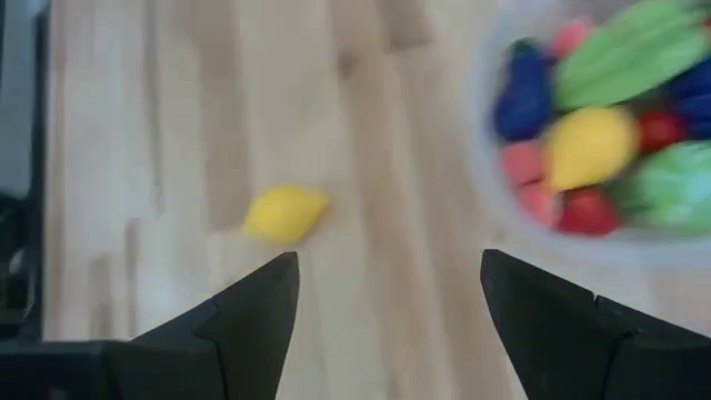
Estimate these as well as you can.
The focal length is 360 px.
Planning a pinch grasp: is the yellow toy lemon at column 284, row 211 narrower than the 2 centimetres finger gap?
no
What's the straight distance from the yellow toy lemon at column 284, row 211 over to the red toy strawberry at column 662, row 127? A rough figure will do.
~24 centimetres
